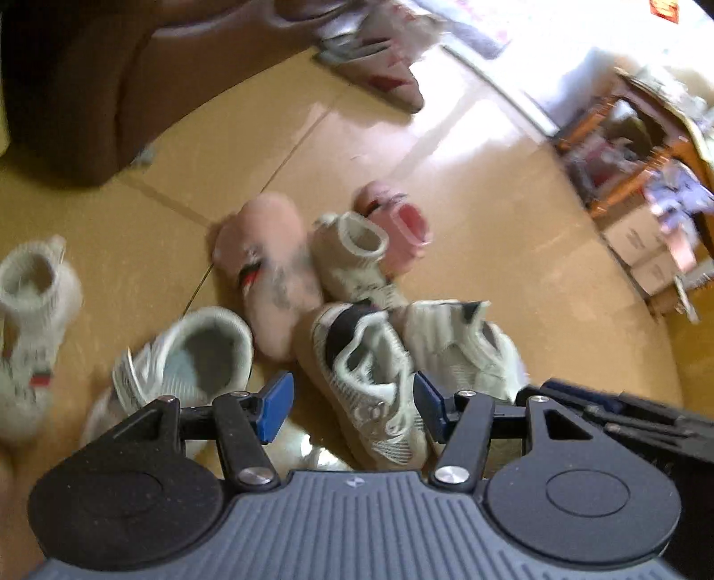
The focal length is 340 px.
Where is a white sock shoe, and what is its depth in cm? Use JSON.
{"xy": [348, 246], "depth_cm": 26.4}
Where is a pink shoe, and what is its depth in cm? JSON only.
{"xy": [378, 200], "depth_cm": 36.3}
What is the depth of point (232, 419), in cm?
8.2
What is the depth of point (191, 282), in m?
0.247
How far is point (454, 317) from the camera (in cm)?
25.7
